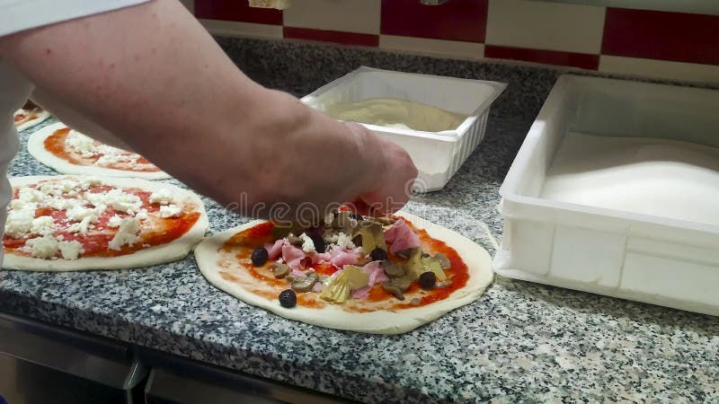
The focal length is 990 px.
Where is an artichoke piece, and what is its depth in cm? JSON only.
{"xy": [345, 285], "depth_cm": 96.6}
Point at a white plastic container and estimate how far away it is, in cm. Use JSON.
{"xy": [425, 92], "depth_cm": 134.6}
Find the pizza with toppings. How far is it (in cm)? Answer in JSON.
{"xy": [349, 271], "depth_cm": 96.9}
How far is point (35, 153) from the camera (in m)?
1.254
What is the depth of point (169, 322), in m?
0.928
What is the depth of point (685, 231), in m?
0.910
